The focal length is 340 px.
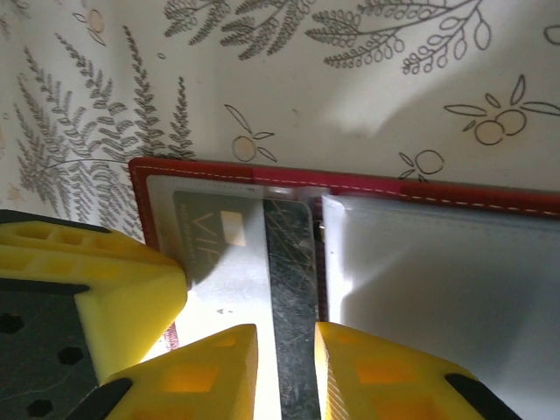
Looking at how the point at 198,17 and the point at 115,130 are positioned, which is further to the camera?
the point at 115,130

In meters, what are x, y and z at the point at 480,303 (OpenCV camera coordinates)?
(0.047, 0.022, 0.080)

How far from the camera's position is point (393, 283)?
88mm

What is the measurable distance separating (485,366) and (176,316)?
9.7 cm

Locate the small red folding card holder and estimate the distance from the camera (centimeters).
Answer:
[394, 185], 8.1 centimeters

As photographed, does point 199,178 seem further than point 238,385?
Yes

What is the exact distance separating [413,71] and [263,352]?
10.4 cm

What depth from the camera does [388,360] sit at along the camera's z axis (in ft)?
0.231

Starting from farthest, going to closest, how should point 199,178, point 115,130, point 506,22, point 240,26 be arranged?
point 115,130 → point 199,178 → point 240,26 → point 506,22

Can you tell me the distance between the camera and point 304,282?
10.4 cm

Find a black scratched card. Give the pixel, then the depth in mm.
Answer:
(290, 262), 104 mm

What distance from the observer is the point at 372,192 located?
0.277ft

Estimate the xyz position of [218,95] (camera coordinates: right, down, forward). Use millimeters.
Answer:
(-19, -34, 101)

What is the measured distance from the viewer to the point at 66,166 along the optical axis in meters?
0.165

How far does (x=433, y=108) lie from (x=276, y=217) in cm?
5.1

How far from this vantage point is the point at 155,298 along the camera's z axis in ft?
0.365

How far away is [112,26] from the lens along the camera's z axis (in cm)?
11.5

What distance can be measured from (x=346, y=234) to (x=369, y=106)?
0.106 feet

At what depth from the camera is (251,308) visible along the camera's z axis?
12.0 cm
